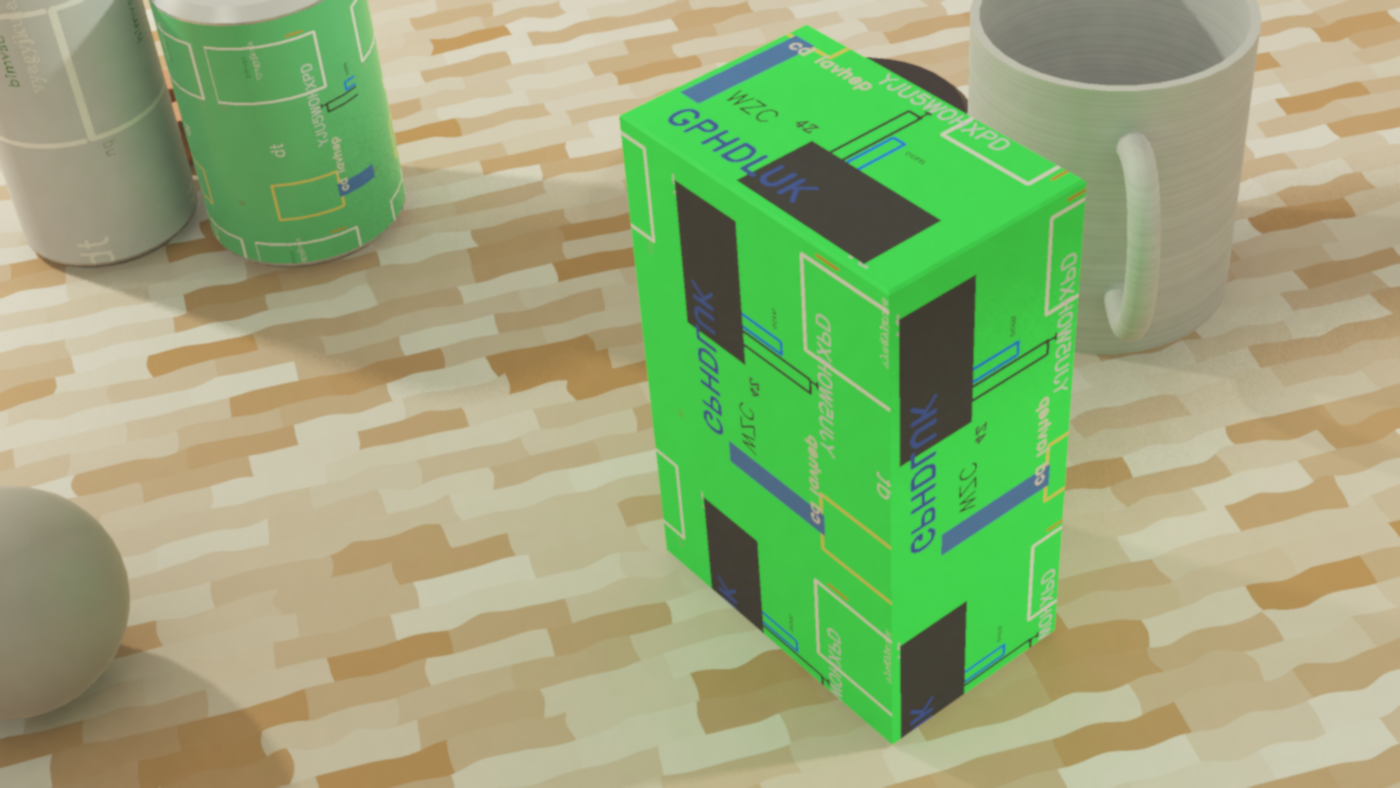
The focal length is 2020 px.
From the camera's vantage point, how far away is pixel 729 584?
0.60 m

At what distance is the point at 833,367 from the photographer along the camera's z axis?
49.2cm

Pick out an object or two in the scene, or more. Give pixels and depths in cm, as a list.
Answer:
- mug (1130, 143): 61.6 cm

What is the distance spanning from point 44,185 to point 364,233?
11.5 centimetres

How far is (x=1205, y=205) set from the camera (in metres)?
0.65

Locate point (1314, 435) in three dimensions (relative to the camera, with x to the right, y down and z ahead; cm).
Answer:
(19.6, 1.3, 64.5)

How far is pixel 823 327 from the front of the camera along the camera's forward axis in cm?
48.7

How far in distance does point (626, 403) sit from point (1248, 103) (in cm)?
22.4

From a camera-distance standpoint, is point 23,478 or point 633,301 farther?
point 633,301

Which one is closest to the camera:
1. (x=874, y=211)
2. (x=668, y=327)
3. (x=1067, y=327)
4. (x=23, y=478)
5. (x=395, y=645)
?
(x=874, y=211)

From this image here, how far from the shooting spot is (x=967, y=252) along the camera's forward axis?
0.47 metres

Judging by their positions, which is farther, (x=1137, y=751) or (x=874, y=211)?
(x=1137, y=751)

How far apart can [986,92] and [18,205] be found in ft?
1.18

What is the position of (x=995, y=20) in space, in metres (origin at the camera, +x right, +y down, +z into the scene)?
(0.099, -0.125, 0.678)

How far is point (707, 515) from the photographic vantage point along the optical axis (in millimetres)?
589

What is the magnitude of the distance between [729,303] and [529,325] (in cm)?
20.6

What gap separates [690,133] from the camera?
51.1 centimetres

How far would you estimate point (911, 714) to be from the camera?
1.836 feet
